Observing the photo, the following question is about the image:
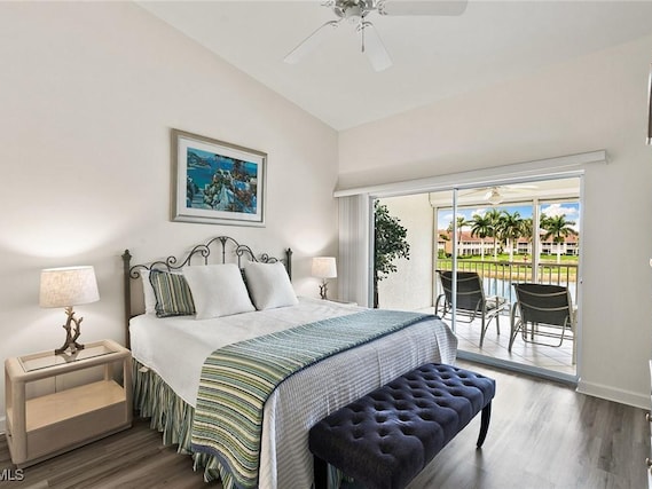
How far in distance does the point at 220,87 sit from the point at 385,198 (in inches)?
97.9

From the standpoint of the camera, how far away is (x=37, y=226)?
247 centimetres

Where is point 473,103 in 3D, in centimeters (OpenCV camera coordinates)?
(157, -150, 378)

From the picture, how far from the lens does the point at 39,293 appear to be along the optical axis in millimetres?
2432

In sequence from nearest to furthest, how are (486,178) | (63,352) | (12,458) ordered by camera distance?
(12,458) → (63,352) → (486,178)

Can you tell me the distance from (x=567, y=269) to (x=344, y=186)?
2.79m

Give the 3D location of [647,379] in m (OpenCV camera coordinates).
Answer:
(2.54, 1.07, 2.86)

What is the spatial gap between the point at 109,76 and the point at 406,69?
8.82ft

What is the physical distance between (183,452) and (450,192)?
3.66 metres

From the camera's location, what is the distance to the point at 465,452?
2.20 metres

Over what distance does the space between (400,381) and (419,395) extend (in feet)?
0.56

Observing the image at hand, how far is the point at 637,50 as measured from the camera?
9.50 ft

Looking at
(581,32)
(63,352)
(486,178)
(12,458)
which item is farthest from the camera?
(486,178)

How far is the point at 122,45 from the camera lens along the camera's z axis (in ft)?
9.45

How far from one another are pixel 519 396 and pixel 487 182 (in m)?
2.07

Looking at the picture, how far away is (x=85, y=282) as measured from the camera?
2350mm

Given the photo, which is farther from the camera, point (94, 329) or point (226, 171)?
point (226, 171)

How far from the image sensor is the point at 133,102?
9.67ft

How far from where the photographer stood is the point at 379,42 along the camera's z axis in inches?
88.7

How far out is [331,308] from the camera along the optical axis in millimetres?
3238

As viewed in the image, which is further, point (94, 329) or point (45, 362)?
point (94, 329)

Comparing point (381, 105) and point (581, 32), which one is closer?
point (581, 32)

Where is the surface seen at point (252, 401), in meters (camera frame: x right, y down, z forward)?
(-0.33, 0.71, 1.55)
